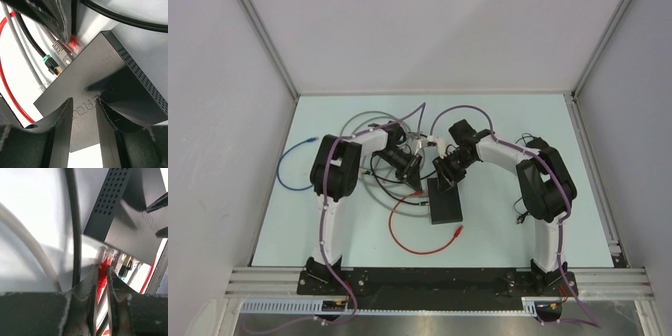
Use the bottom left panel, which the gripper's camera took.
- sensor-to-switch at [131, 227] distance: 14.1 centimeters
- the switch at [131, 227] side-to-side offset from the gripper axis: right 3.0 centimeters
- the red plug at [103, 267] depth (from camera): 14.8 centimeters
